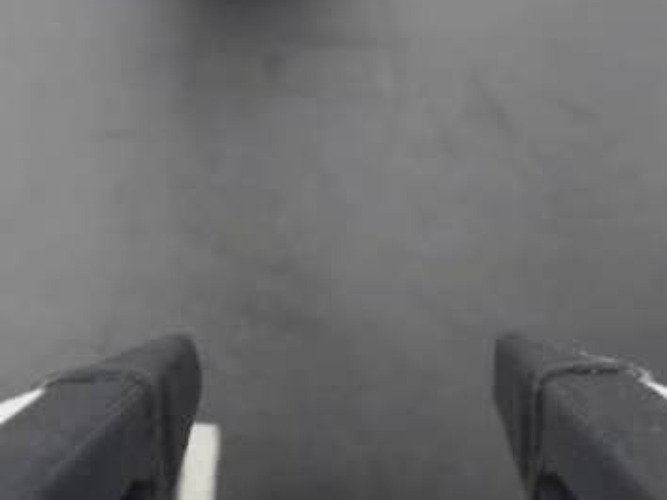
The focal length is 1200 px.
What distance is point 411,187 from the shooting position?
0.41 m

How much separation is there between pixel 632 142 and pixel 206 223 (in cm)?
15.8

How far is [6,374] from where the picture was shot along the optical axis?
0.34 m

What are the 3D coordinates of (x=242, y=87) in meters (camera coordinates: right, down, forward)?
(-0.032, -0.057, 0.425)

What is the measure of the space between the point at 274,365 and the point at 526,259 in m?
0.09

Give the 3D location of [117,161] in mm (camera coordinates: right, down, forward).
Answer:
(-70, -29, 397)

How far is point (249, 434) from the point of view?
1.112 feet

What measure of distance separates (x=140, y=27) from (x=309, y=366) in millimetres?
154

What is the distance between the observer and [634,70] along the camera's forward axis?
45.5 centimetres

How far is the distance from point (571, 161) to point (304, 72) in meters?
0.10

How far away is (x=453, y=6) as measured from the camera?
46.6 cm

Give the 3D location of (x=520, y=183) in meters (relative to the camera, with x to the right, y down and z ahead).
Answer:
(0.064, -0.023, 0.411)

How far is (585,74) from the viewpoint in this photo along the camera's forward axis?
45.0 cm

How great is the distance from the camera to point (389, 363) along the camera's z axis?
35.9cm

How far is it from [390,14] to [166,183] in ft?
0.40

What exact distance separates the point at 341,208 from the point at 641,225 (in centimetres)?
10.2

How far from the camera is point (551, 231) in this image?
400mm

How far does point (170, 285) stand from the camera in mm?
368
